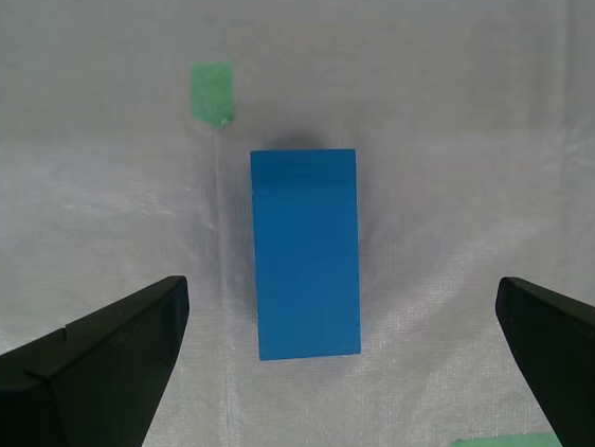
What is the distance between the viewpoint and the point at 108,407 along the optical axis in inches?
2.82

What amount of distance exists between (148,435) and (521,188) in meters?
0.21

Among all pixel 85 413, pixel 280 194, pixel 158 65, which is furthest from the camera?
pixel 158 65

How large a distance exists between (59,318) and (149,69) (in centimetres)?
11.7

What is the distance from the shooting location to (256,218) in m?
0.15

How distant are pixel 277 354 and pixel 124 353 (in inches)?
3.46

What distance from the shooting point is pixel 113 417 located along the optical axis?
0.07 metres

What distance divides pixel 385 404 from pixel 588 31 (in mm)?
201

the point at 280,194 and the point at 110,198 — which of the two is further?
the point at 110,198

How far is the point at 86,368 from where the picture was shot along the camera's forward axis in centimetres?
6.5

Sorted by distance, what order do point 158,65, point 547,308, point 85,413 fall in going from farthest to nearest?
point 158,65, point 547,308, point 85,413

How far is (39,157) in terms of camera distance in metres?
0.18

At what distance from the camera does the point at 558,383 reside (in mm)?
83

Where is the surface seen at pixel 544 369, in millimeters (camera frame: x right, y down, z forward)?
(53, 31, 87)

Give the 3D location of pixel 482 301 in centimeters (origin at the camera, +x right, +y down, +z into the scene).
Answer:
(8.8, 3.7, 19.7)

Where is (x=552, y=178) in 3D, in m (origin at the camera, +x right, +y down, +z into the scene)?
(0.122, -0.022, 0.197)

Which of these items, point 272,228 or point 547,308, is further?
point 272,228

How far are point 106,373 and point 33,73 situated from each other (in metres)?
0.16

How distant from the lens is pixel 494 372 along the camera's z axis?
0.20 meters

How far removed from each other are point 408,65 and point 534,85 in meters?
0.06

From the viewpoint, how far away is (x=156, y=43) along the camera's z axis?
0.18 m

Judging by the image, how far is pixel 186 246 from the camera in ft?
0.61
